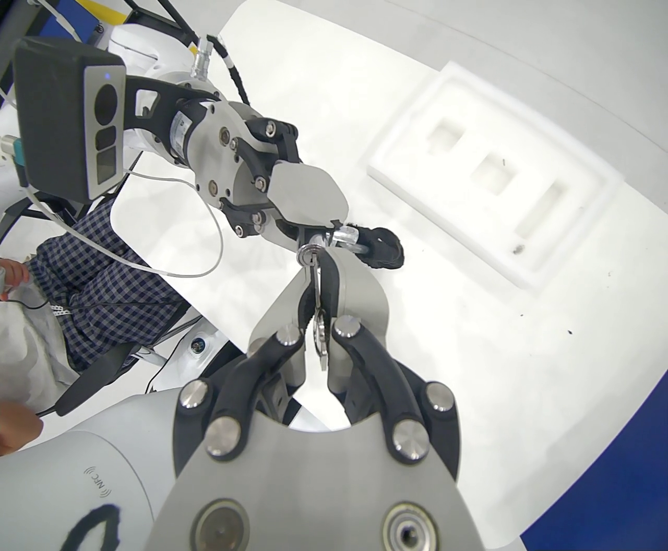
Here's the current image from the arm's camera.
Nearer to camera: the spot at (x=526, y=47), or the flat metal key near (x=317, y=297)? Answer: The closer one is the flat metal key near (x=317, y=297).
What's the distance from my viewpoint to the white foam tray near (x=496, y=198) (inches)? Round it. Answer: I'd estimate 14 inches.
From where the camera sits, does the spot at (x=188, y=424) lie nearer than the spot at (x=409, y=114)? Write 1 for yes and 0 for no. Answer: 1
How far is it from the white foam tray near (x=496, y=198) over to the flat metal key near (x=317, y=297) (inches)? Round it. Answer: Roughly 15 inches.
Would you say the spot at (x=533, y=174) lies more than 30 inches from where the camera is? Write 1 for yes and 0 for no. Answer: 0
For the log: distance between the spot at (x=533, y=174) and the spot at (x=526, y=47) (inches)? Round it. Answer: It's about 42 inches.
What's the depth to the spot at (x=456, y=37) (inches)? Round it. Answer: Looks like 38 inches.
